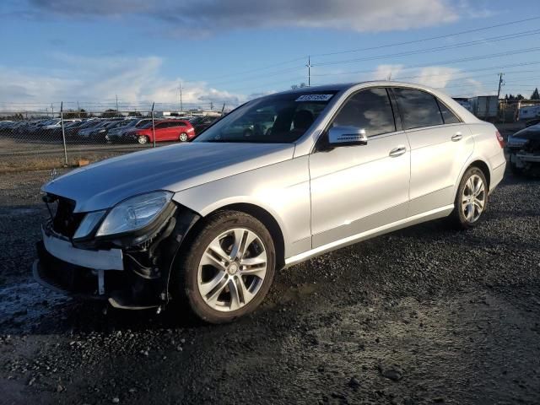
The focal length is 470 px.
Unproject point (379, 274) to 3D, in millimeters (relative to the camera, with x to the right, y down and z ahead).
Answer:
(946, 625, 4078)

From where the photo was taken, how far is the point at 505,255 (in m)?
4.48

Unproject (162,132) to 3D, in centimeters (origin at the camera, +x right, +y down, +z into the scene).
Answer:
(-638, -413, 2792)

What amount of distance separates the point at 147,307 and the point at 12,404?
2.77 ft

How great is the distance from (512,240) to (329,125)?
2.53m

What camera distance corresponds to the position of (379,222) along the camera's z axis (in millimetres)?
4098

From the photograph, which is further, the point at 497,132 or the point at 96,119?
the point at 96,119

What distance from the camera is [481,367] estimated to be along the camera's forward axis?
8.52 feet

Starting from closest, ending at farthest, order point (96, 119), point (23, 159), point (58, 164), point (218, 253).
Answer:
1. point (218, 253)
2. point (58, 164)
3. point (23, 159)
4. point (96, 119)

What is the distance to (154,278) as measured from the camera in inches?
113

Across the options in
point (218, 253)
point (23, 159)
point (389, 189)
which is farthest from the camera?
point (23, 159)

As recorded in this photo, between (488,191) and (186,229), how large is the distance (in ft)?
13.3

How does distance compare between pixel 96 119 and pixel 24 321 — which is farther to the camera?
pixel 96 119

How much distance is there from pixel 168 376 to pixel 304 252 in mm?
1416

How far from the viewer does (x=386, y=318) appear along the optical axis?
10.6ft

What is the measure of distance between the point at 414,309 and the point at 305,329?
0.85 metres

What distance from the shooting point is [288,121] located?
409 cm

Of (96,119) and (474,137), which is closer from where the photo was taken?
(474,137)

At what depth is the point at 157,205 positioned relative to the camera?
9.58ft

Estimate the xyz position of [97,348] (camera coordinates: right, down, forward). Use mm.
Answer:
(-1073, 905, 2928)

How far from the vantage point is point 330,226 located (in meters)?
3.70

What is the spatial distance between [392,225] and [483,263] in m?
0.90

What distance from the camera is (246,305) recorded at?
129 inches
